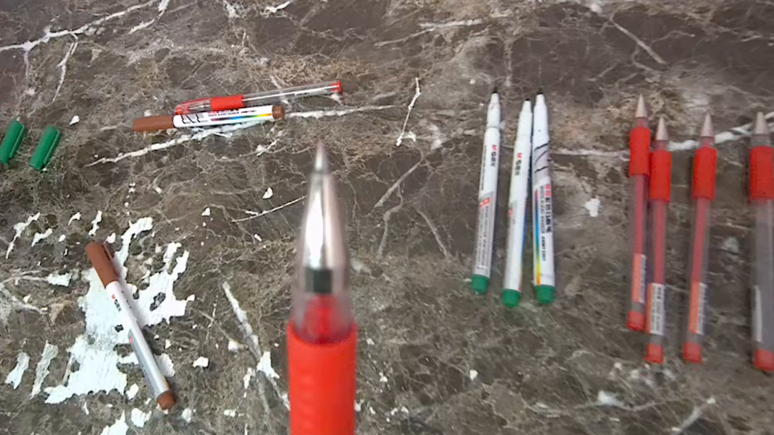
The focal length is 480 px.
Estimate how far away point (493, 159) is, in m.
0.31
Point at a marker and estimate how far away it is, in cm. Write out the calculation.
Location: (495, 106)
Edges: (480, 293), (495, 92)
Span in pixels = sqrt((495 - 480)^2 + (293 - 92)^2) = 202 px
Actual span: about 13.0 cm
Depth = focal length * actual span / span in pixels = 480 * 13.0 / 202 = 30.9 cm
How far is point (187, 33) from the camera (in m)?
0.47
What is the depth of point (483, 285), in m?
0.28
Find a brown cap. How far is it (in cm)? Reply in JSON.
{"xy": [151, 124], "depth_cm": 42.2}
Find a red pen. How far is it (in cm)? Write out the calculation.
Location: (704, 159)
Edges: (694, 362), (707, 113)
Span in pixels = sqrt((707 - 694)^2 + (362 - 113)^2) = 249 px
Actual span: about 13.6 cm
Depth = focal length * actual span / span in pixels = 480 * 13.6 / 249 = 26.2 cm
